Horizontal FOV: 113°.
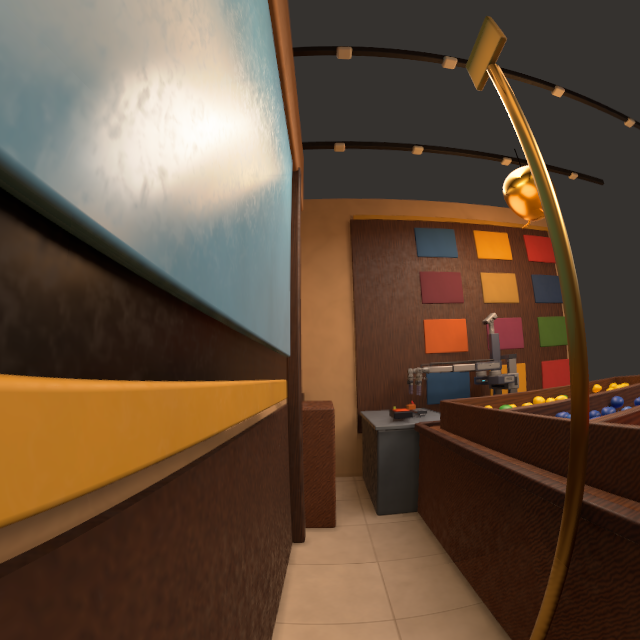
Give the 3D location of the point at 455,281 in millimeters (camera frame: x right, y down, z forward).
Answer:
(1744, -495, 3922)

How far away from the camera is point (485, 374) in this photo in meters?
3.37

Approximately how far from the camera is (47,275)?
210mm

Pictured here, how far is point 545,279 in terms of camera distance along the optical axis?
3.91 metres

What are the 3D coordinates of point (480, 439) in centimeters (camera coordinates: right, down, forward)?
(93.0, 69.3, 164.2)

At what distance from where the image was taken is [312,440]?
2.33m

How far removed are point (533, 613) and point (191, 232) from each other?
159.2 cm

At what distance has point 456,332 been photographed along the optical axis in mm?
3806

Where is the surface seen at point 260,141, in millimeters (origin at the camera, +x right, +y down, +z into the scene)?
(-201, -603, 974)

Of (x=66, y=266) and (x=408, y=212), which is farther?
(x=408, y=212)

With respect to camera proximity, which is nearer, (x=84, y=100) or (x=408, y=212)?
(x=84, y=100)

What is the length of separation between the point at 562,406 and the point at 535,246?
354.1cm

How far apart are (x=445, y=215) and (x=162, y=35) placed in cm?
450.1

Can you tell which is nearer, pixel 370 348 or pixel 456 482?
pixel 456 482

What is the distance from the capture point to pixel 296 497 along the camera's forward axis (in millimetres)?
2007

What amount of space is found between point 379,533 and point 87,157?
2631 millimetres

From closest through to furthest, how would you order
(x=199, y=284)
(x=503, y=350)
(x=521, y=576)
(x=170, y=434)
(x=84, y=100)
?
(x=84, y=100) < (x=170, y=434) < (x=199, y=284) < (x=521, y=576) < (x=503, y=350)

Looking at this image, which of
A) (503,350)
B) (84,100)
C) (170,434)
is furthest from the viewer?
(503,350)

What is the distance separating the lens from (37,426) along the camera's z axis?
0.508 feet

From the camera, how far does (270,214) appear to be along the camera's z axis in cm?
121.9

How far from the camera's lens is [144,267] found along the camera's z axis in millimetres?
338

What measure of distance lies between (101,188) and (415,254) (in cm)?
411.0

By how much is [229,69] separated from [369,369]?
3.50 meters
